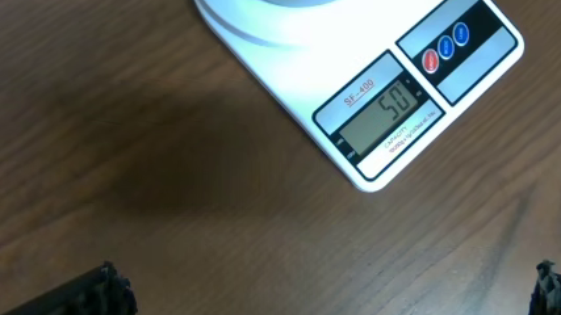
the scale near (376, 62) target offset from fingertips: right by 27 millimeters; up by 1 millimeter; forward by 195 millimeters
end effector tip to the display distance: 187 millimeters
